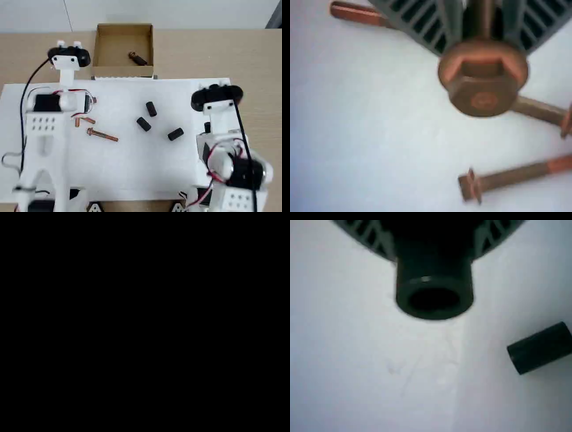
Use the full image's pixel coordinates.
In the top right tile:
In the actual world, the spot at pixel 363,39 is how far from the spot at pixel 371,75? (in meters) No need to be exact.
0.04 m.
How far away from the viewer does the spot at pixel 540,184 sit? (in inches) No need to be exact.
9 in.
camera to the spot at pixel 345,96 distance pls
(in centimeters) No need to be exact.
25 cm.
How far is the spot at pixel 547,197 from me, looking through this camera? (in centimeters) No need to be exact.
23 cm.
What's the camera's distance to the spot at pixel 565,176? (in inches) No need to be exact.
9 in.
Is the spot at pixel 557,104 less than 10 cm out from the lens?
No.
